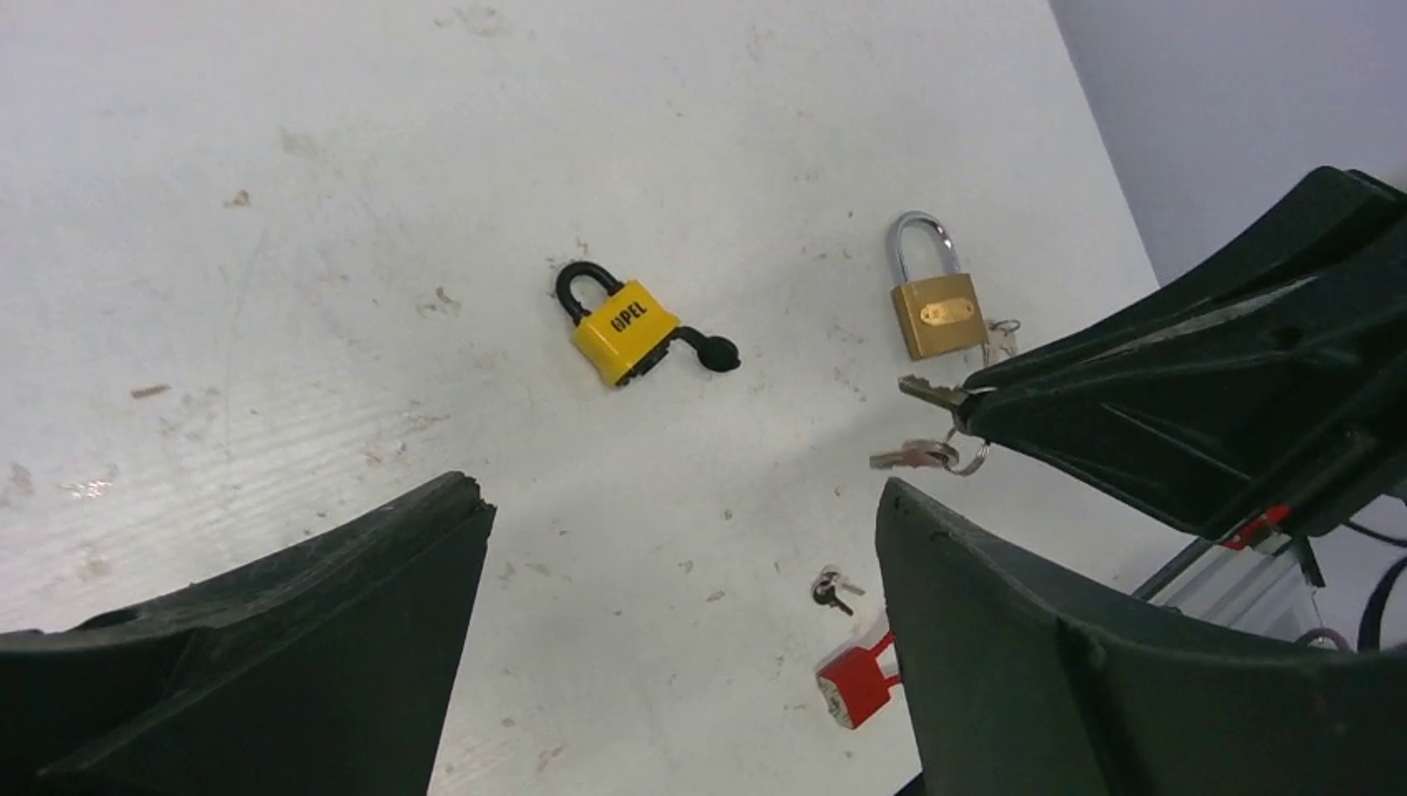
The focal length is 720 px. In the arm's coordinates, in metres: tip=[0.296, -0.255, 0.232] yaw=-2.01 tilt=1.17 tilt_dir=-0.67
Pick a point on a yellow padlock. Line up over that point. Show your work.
Yellow padlock: pixel (624, 329)
Going straight down, the gripper lands at: (478, 533)
Error right in the picture ≈ 0.059 m
Error up in the picture ≈ 0.102 m
Picture right, in the arm's axes = (cos(yaw), sin(yaw)) = (cos(-2.01), sin(-2.01)) = (-0.425, -0.905)
Picture up, in the arm's axes = (-sin(yaw), cos(yaw)) = (0.905, -0.425)
Move = error right · picture right + error up · picture up = 0.059 · (-0.425, -0.905) + 0.102 · (0.905, -0.425) = (0.067, -0.097) m
Target = tip + move = (0.296, -0.255) + (0.067, -0.097) = (0.363, -0.352) m
Length of the move = √(0.067² + (-0.097)²) = 0.118 m
Lined up before the move (within 0.02 m)? 0.118 ≥ 0.02, so no
